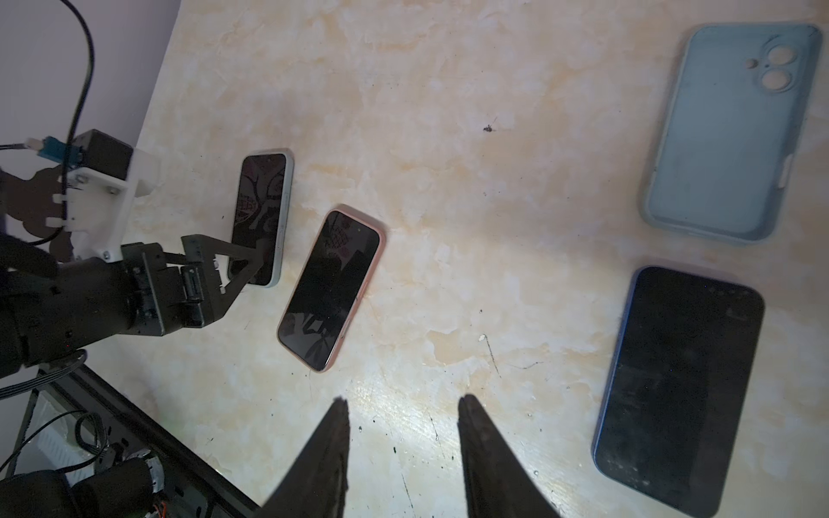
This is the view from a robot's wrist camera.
Give me the fingertip distance to the bare phone at column 681, row 385. Measure in centimetres.
Answer: 22.6 cm.
